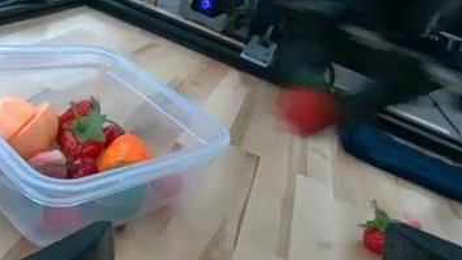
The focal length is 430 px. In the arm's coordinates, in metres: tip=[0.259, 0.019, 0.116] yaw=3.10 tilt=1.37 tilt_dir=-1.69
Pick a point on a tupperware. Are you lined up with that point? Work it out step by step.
Tupperware: at (55, 75)
Going straight down, the gripper lands: below the picture
Gap right in the picture ≈ -0.120 m
Gap up in the picture ≈ 0.272 m
Picture right, in the arm's axes = (cos(yaw), sin(yaw)) = (cos(3.10), sin(3.10)) = (-0.999, 0.042)
Picture up, in the arm's axes = (-sin(yaw), cos(yaw)) = (-0.042, -0.999)
Move = gap right × picture right + gap up × picture up = -0.120 × (-0.999, 0.042) + 0.272 × (-0.042, -0.999) = (0.108, -0.277) m
Goal = tip + move = (0.259, 0.019) + (0.108, -0.277) = (0.367, -0.258) m
Length of the move = √(0.108² + (-0.277)²) = 0.297 m
Lined up (within 0.02 m)? 0.297 ≥ 0.02, so no
